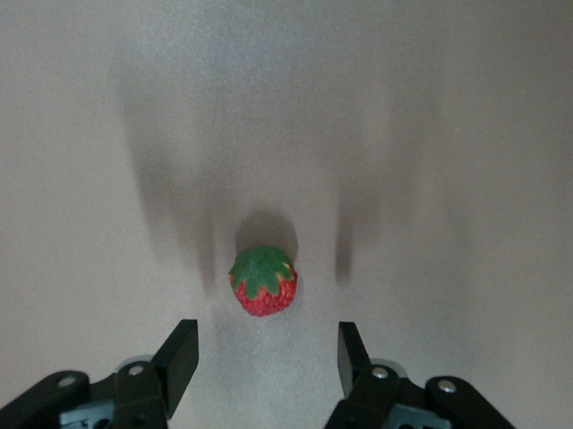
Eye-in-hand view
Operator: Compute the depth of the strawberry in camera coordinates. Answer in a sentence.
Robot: It's about 15.4 centimeters away.
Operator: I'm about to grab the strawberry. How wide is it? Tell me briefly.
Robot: roughly 2.9 centimeters
